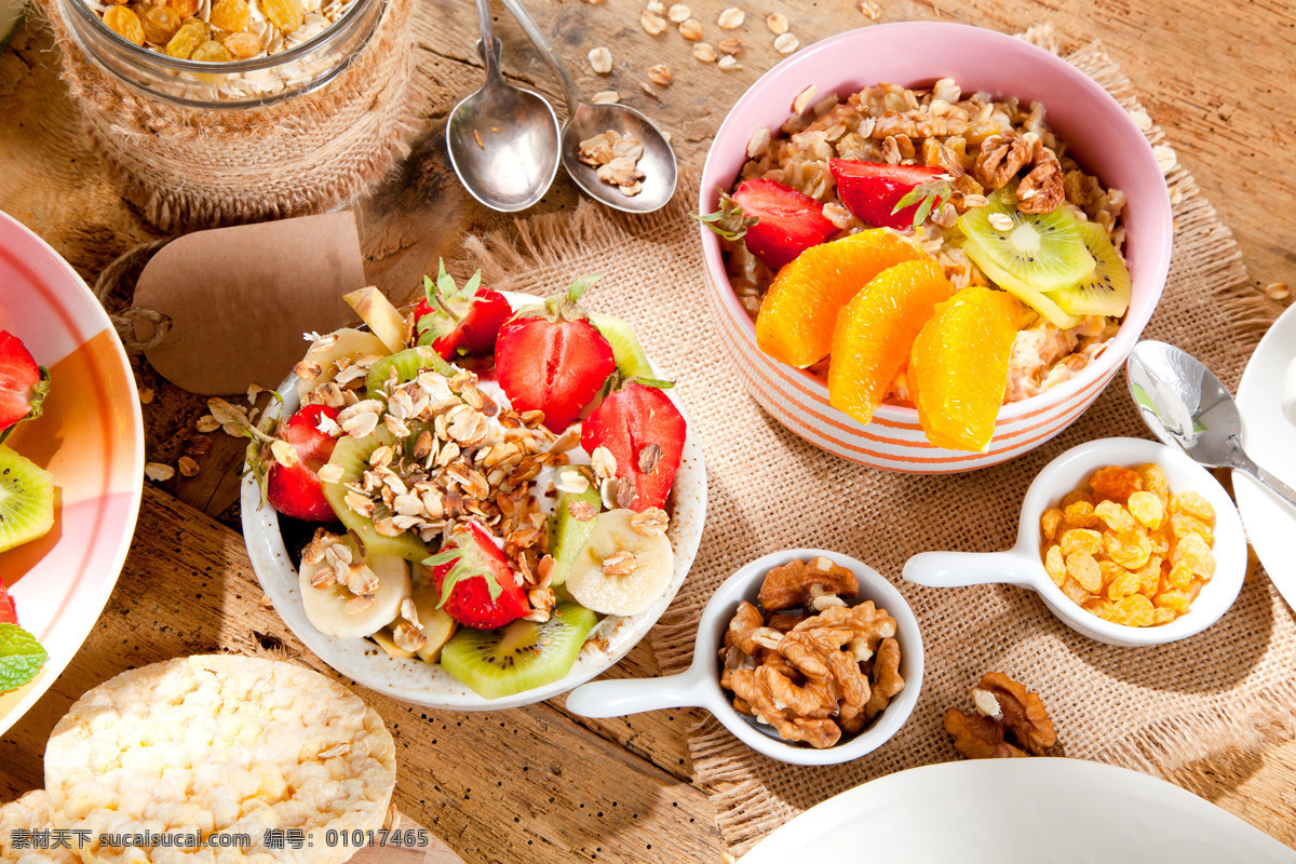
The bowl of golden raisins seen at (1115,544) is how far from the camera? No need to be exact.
0.44 meters from the camera.

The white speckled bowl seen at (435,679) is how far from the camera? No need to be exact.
0.40 meters from the camera.

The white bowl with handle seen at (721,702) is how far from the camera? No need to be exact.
0.43 meters from the camera.

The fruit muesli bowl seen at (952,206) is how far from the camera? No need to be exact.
0.43 meters from the camera.

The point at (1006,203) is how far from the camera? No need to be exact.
0.44 meters from the camera.

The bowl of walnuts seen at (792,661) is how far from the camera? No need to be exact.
0.43 meters from the camera.

